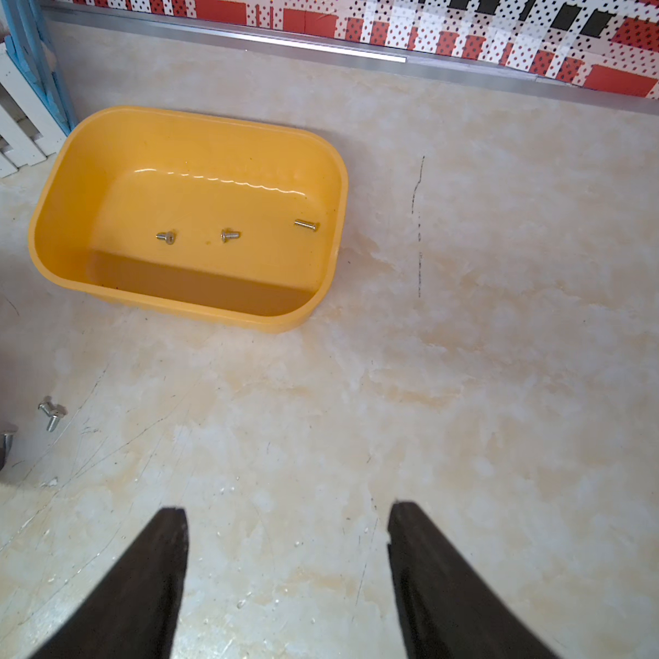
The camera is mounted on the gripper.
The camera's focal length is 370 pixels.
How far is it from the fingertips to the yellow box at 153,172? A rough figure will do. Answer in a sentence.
The distance separating the yellow box at 153,172 from the fingertips is 37 centimeters.

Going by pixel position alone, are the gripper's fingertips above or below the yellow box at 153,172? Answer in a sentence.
The gripper's fingertips appear below the yellow box at 153,172 in the camera image.

